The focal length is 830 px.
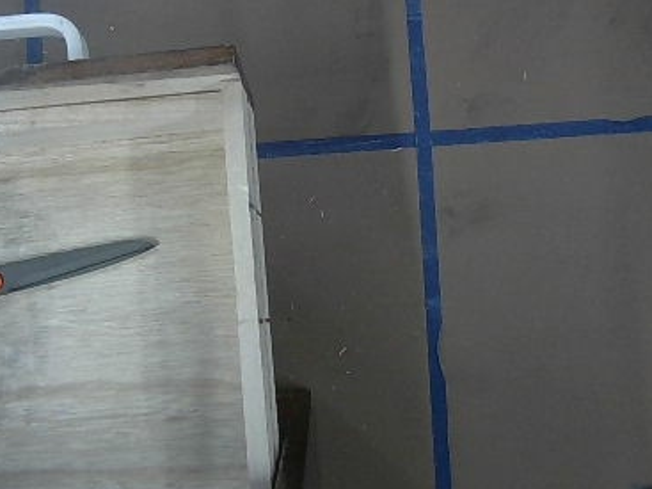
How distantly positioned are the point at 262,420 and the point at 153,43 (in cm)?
27.4

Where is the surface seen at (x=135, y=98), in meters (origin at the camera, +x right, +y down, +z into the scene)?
(-0.086, -0.066, 0.370)

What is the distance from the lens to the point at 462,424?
1.740 ft

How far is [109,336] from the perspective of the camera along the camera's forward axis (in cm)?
40.4

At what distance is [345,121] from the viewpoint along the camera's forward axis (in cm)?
52.3

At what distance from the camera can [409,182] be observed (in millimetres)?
525

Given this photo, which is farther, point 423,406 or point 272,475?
point 423,406

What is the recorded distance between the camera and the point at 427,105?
0.523 meters

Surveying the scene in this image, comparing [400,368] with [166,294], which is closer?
[166,294]

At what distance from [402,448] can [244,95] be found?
26.6 centimetres

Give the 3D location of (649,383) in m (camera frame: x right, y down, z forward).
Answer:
(0.204, 0.087, 0.530)

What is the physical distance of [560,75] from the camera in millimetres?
523

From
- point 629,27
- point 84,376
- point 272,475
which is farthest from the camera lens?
point 629,27

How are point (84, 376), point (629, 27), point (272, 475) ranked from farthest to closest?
point (629, 27) → point (84, 376) → point (272, 475)

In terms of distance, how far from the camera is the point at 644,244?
1.730 ft

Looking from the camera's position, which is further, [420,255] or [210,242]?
[420,255]

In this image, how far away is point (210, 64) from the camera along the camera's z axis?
35.1 centimetres

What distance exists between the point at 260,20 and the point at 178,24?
0.172 feet

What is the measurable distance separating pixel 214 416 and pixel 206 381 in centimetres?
1.7

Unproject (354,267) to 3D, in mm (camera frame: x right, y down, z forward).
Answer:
(18, 15, 527)

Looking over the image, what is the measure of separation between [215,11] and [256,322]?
9.70 inches

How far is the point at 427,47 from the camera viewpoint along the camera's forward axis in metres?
0.521

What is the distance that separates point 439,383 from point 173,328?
19.9 centimetres
